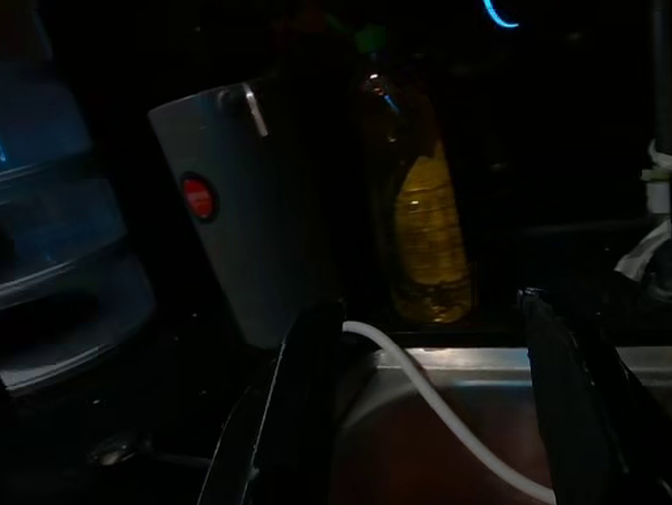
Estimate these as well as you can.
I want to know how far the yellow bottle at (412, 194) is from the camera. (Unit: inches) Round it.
~18 inches
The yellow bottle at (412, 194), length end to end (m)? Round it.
~0.25 meters
